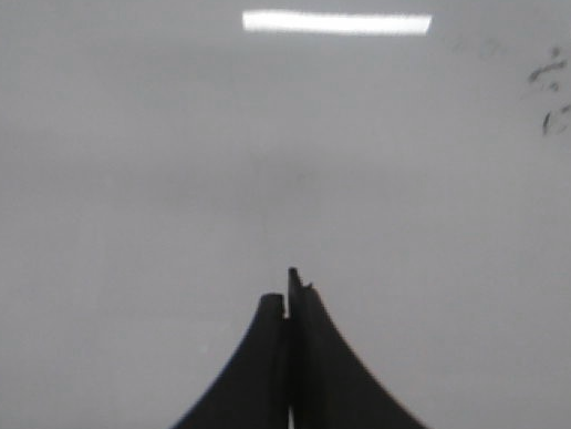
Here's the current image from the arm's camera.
- Who is nearer to the camera, the point at column 80, row 153 or the point at column 394, row 404?
A) the point at column 394, row 404
B) the point at column 80, row 153
- A
- So how far away from us is the point at column 505, row 358 in this picture?
A) 21.8 cm
B) 39.9 cm
- B
- Quick check: how far is the point at column 73, row 169 from the point at column 568, row 358?
A) 71.0 cm
B) 37.0 cm
C) 261.8 cm
D) 136.4 cm
- B
- What depth would a depth sensor at the camera report for the point at column 73, row 169?
A) 25.0 cm
B) 51.1 cm
C) 35.7 cm
D) 17.5 cm
- C
- Estimate depth: the point at column 387, row 358.
A) 75.9 cm
B) 40.1 cm
- B
- Need depth of the point at column 568, row 358 from the camera.
A) 15.0 cm
B) 24.5 cm
C) 39.8 cm
- C
- what is distance of the point at column 23, row 254 to the camera
A) 37.8 cm
B) 60.4 cm
- A
